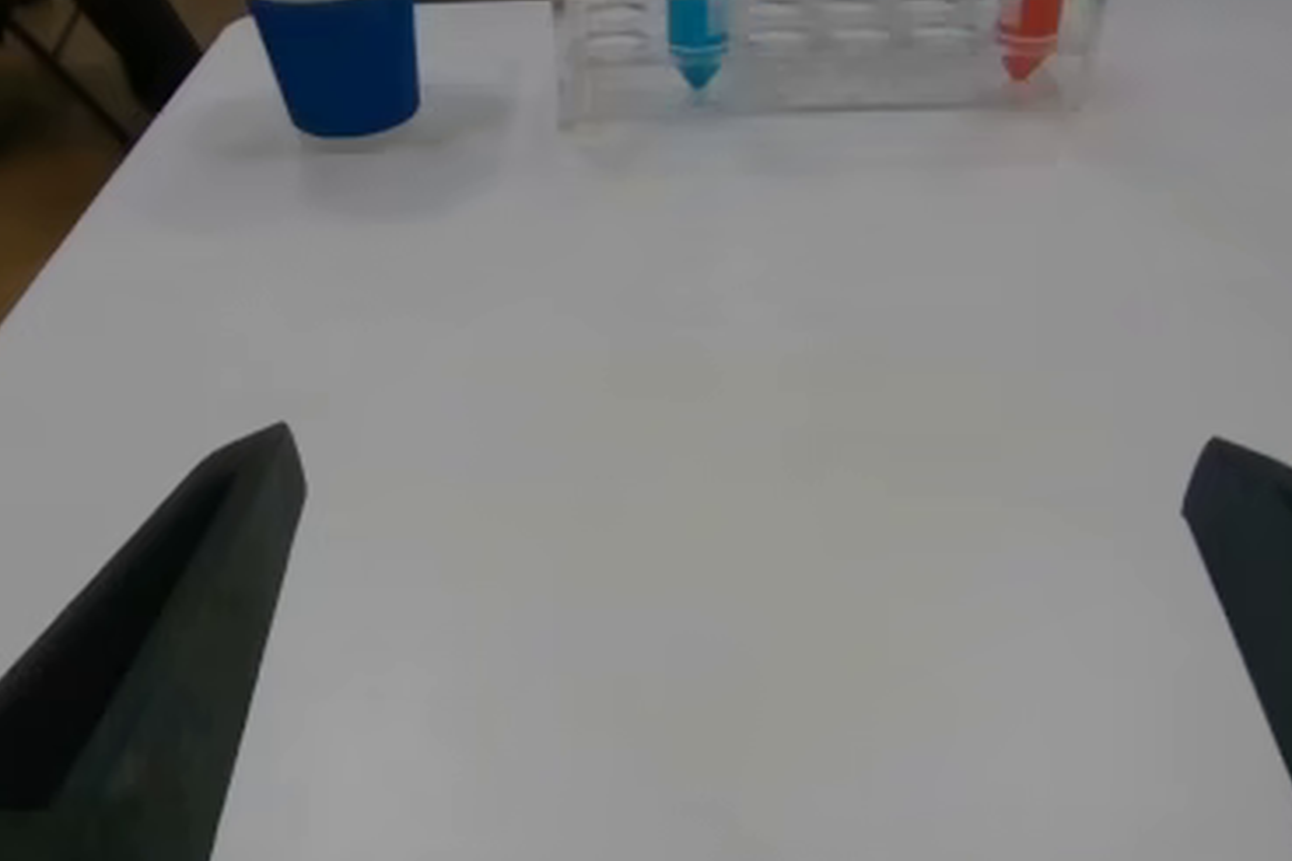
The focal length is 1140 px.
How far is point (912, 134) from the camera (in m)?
0.497
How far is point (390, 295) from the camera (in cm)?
41.6
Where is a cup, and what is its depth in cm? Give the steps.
Location: (341, 57)
Edge pixels: (252, 18), (413, 7)
Size in pixels = √((413 - 252)² + (18 - 7)²) = 161 px
Physical size ≈ 6.5 cm
Distance = focal length × physical size / size in pixels = 1140 × 6.5 / 161 = 46.0 cm
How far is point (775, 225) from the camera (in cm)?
44.4
